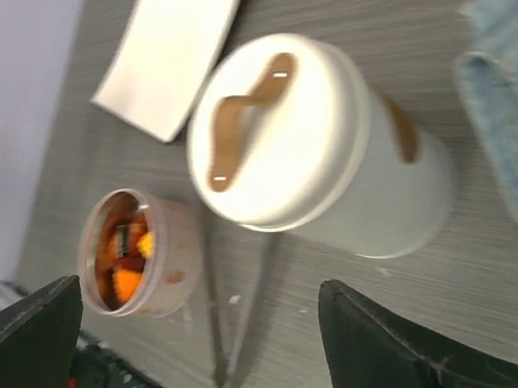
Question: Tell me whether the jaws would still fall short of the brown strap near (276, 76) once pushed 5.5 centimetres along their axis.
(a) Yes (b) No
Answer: a

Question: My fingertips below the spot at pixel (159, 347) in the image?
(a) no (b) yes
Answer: a

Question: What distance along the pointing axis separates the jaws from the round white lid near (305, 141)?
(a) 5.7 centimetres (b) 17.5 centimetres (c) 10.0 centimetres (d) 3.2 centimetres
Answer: c

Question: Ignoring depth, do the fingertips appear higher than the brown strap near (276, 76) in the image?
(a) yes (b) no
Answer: b

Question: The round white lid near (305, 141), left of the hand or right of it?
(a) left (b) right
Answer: b

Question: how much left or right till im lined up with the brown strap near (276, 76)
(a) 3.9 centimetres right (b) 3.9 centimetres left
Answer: a

